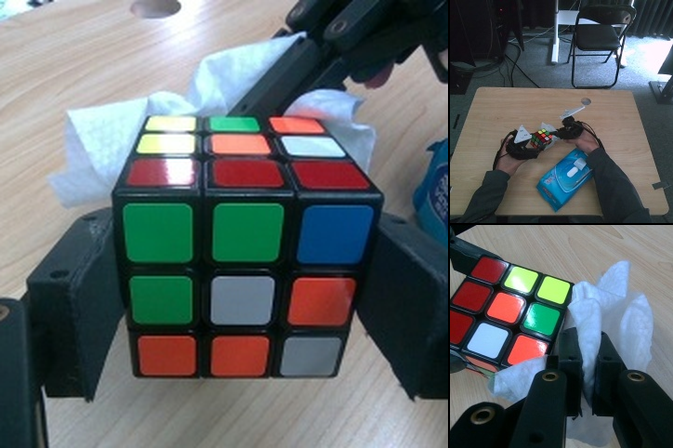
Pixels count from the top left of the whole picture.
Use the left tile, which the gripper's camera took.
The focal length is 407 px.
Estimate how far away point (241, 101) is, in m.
0.133
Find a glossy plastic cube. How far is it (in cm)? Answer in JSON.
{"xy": [247, 245], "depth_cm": 8.5}
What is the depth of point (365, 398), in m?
0.162
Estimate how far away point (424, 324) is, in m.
0.065
